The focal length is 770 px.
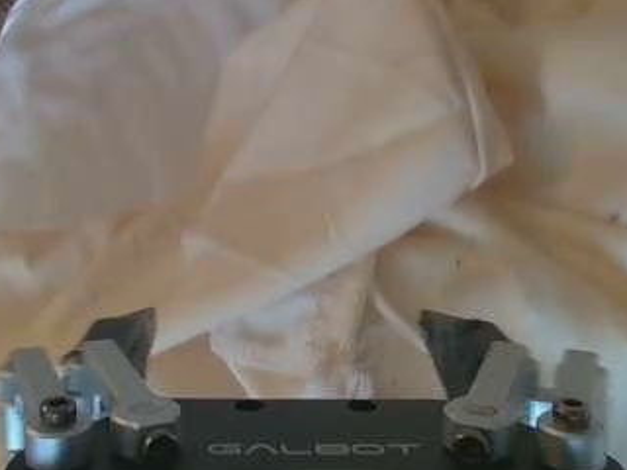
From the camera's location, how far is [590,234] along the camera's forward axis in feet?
0.706

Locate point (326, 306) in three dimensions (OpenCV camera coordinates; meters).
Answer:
(0.004, 0.026, 0.287)

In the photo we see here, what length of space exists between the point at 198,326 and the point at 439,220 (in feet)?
0.346

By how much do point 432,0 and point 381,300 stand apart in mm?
110

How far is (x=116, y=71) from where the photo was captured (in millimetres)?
519

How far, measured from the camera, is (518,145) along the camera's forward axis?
0.811 ft

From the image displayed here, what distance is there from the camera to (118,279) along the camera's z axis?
0.347 metres

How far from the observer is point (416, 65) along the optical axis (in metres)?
0.269

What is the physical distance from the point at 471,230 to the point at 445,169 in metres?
0.021

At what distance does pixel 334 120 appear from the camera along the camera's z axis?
292mm

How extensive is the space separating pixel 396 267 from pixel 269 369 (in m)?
0.066

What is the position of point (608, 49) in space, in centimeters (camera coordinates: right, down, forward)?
(8.4, -5.3, 22.1)

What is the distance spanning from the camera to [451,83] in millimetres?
258

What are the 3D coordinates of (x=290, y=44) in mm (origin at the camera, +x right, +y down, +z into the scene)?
(-10, -83, 329)

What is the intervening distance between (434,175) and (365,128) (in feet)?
0.125

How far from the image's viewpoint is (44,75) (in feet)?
1.858

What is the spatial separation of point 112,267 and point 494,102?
0.191 meters

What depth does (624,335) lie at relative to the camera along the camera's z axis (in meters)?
0.199
